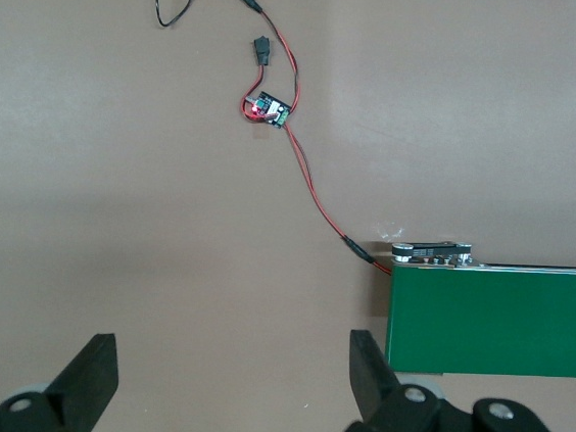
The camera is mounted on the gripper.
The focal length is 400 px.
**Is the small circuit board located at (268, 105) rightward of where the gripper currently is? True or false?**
True

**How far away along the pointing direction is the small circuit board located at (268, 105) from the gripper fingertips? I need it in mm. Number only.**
412

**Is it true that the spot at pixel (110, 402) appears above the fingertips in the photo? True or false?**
False

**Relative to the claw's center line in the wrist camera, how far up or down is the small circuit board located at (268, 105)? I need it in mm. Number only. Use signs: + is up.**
148

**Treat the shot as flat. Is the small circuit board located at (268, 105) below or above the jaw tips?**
Above

